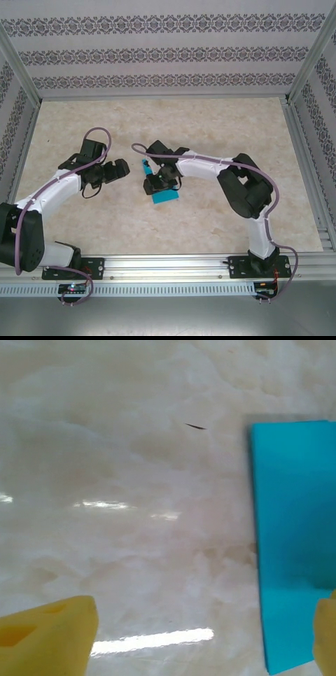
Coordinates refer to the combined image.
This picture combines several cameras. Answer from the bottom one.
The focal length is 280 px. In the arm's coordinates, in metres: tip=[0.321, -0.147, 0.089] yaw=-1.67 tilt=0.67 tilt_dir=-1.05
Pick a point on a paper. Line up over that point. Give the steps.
Paper: at (306, 522)
Going straight down, the gripper lands at: (134, 560)
Offset right in the image ≈ 0.140 m
Offset up in the image ≈ 0.014 m
Image right, in the arm's axes = (cos(yaw), sin(yaw)) = (cos(-1.67), sin(-1.67)) = (-0.099, -0.995)
Image up, in the arm's axes = (-sin(yaw), cos(yaw)) = (0.995, -0.099)
Move = offset right × image right + offset up × image up = 0.140 × (-0.099, -0.995) + 0.014 × (0.995, -0.099) = (0.000, -0.141) m
Target = tip + move = (0.321, -0.147) + (0.000, -0.141) = (0.321, -0.288) m
Distance to move = √(0.000² + (-0.141)²) = 0.141 m
Lined up before moving (within 0.02 m)? 0.141 ≥ 0.02, so no
